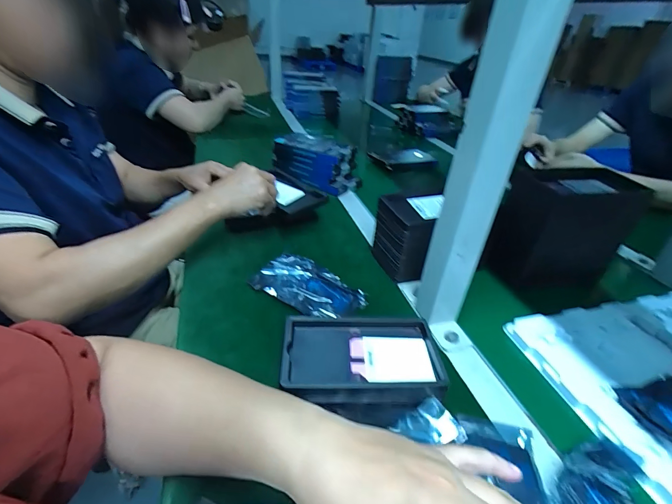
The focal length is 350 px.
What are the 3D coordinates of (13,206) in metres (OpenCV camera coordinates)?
(-0.381, -0.054, 0.409)

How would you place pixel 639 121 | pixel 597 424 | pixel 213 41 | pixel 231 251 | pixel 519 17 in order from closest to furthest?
pixel 519 17, pixel 597 424, pixel 231 251, pixel 639 121, pixel 213 41

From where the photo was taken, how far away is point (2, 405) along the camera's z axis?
20.0 centimetres

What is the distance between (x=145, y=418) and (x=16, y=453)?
2.68 inches

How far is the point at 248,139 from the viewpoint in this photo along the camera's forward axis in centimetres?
110.3

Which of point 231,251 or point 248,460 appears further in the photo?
point 231,251

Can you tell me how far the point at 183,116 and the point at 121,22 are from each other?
0.357 metres

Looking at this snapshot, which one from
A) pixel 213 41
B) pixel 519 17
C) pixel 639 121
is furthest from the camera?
pixel 213 41

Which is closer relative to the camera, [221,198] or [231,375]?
[231,375]

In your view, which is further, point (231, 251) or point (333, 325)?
point (231, 251)

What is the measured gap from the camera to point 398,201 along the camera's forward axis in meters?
0.533

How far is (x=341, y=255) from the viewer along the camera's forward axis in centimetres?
57.6

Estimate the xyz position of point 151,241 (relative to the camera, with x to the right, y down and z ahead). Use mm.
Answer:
(-223, -13, 419)

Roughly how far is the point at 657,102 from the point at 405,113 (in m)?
0.758

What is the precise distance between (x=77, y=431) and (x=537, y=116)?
2056 mm

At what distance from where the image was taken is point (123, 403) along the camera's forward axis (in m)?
0.252

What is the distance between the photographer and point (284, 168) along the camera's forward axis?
0.818 m

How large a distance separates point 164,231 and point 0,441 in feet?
0.861

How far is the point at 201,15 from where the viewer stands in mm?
1145

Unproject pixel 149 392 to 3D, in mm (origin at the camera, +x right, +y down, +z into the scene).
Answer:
(-136, 102, 252)

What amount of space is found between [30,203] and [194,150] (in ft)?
2.356

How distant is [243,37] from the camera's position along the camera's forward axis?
2080mm

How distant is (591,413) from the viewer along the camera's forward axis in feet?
1.154
